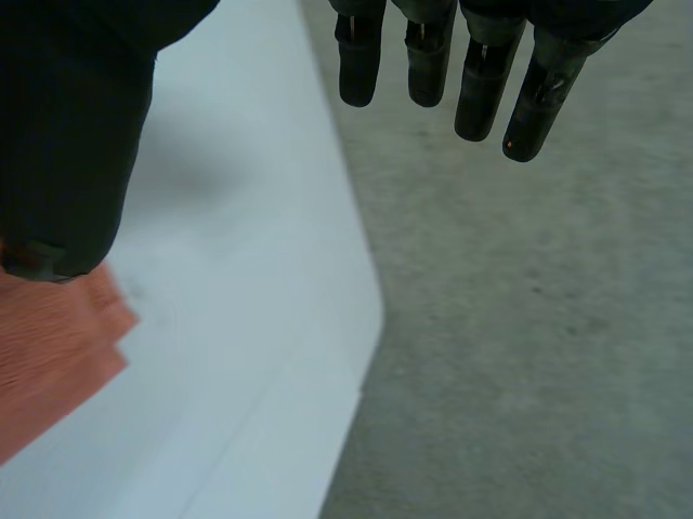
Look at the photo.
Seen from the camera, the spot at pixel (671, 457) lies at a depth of 57.6cm.
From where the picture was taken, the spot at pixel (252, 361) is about 27.4cm away.
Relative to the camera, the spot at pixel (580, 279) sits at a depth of 52.9cm.
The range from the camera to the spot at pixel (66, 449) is 16.0cm.
